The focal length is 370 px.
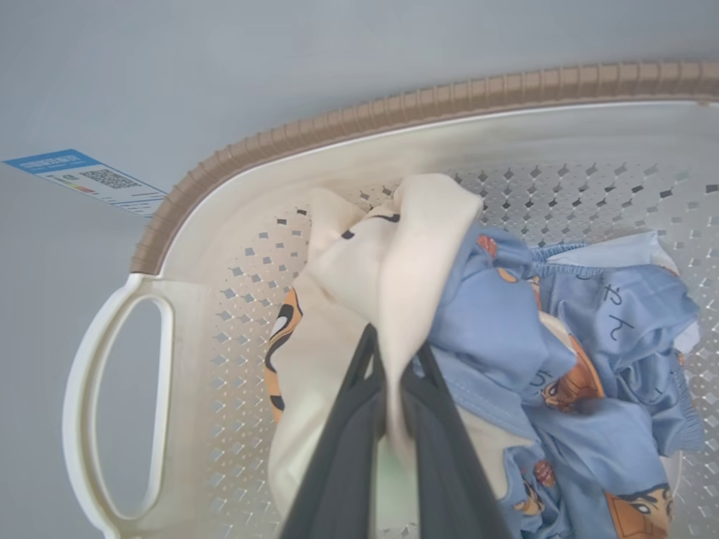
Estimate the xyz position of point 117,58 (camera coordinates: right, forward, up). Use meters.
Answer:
(-0.105, 0.169, 0.093)

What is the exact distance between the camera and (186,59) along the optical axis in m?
0.17

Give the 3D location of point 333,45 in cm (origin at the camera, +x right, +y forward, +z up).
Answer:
(-1.0, 15.5, 9.2)

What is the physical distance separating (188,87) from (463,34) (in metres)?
0.13

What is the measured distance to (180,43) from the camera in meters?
0.16

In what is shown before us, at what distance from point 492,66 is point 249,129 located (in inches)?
5.41

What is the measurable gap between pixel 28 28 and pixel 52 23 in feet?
0.04

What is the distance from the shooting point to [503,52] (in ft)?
0.47

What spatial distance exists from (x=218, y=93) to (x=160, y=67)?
0.03 meters

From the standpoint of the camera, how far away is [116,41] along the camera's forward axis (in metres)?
0.16

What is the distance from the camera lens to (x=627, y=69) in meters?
0.12

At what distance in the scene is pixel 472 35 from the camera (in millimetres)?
138

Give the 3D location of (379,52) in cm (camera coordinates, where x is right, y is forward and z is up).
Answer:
(0.8, 15.5, 9.0)

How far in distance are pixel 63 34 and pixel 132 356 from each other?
18.5 centimetres

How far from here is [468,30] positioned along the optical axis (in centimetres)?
13.6

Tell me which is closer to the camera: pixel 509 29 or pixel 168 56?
pixel 509 29

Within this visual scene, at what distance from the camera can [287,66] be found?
0.561 feet

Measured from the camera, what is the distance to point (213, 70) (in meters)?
0.18

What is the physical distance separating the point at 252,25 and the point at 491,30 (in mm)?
92
